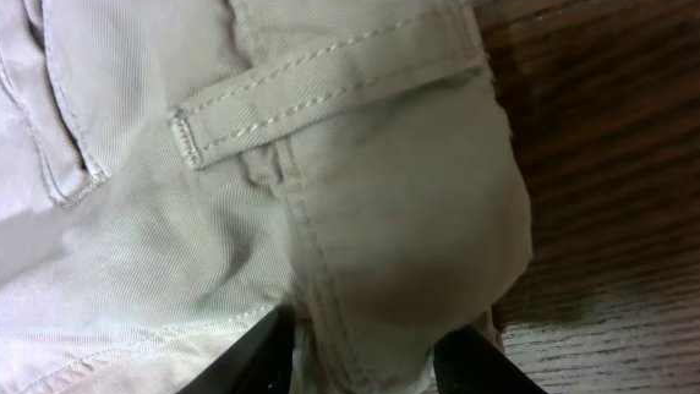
I need the actual distance from the surface at column 570, row 136 to the bunched waistband at column 402, row 240, not the on-screen one.
a. 3.9 cm
b. 5.5 cm
Answer: a.
Give the depth of the surface at column 570, row 136 relative to the camera.
a. 7.5 cm
b. 14.8 cm
c. 3.8 cm
Answer: a.
In three-dimensional space, how far apart are the surface at column 426, row 345 and the surface at column 386, row 171?
a. 6.2 cm
b. 9.9 cm
c. 15.7 cm
d. 3.9 cm
Answer: d.
The surface at column 455, row 261 to the surface at column 492, row 87, how far?
a. 2.3 cm
b. 4.9 cm
c. 1.6 cm
d. 3.4 cm
Answer: d.
The bunched waistband at column 402, row 240: less than 10 cm from camera?
a. Yes
b. No
Answer: a.
camera to the surface at column 121, row 64 distance pls
a. 9.0 cm
b. 20.6 cm
c. 5.9 cm
d. 13.6 cm
Answer: a.
